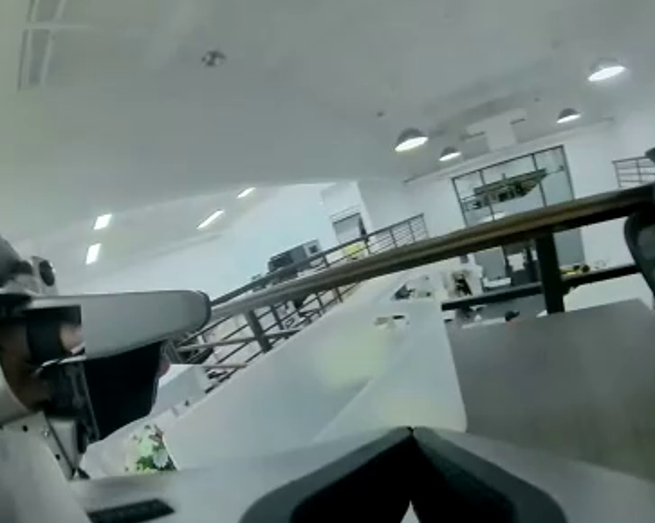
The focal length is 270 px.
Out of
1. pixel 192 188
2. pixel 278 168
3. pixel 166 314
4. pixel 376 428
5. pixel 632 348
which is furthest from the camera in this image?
pixel 278 168

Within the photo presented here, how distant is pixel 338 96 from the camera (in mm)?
3917

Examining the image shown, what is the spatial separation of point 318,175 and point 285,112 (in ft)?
3.58

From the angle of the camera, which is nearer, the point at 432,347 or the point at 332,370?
the point at 432,347

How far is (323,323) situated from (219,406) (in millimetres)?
224

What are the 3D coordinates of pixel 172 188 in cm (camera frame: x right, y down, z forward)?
(-160.5, -74.2, 278.6)

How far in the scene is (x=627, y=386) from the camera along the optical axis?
22.2cm

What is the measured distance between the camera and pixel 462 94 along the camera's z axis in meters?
4.28

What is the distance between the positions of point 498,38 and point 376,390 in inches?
190.33

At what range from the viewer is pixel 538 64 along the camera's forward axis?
325.9cm

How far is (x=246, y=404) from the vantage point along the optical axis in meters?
0.38

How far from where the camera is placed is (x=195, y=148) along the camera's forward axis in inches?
113.23

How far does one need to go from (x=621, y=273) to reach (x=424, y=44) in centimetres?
396.4

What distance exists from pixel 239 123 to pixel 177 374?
2.77 meters

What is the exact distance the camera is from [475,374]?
468 mm

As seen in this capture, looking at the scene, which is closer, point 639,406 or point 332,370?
point 639,406

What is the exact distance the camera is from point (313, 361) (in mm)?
471

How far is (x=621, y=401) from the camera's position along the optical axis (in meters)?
0.21

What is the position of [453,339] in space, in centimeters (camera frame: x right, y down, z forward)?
(32.5, 20.9, 64.2)

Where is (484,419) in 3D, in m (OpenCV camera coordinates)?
(0.242, 0.262, 0.348)

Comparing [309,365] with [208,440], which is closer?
[208,440]

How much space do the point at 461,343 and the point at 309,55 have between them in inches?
143.77

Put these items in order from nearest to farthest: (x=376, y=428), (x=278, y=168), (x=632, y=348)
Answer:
(x=376, y=428) < (x=632, y=348) < (x=278, y=168)
